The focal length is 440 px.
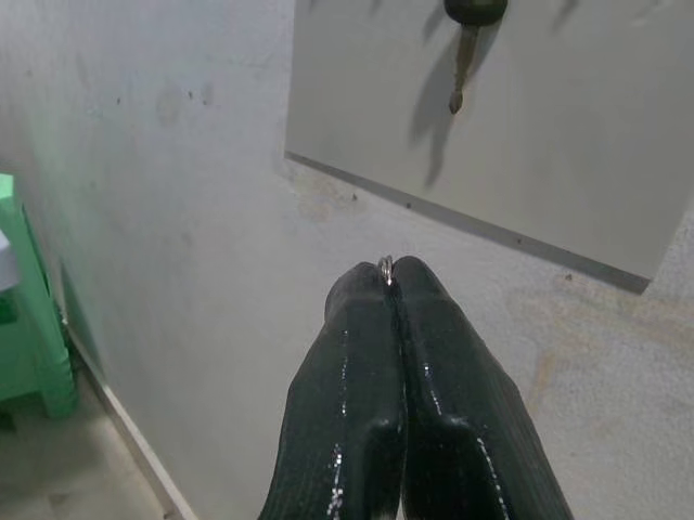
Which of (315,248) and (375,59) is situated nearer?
(375,59)

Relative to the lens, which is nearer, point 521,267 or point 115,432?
point 521,267

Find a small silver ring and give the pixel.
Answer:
(384,263)

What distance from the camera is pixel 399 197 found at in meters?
0.313

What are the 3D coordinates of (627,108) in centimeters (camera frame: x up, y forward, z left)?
(6.5, 20.3, -12.7)

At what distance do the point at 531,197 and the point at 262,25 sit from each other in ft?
0.909

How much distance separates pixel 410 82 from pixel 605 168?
128 mm

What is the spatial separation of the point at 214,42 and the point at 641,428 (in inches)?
18.34

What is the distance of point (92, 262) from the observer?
940mm

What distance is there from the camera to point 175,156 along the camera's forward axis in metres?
0.557

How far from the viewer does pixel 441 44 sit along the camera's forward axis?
261mm

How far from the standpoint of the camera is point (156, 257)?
2.227ft

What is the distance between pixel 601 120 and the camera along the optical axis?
21.1 centimetres

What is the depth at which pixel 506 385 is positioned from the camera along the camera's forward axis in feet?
0.215

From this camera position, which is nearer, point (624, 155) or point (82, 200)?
point (624, 155)

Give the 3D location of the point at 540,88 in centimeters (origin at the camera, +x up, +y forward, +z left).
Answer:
(8.3, 22.7, -9.8)

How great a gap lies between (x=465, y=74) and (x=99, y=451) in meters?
1.139

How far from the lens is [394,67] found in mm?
289
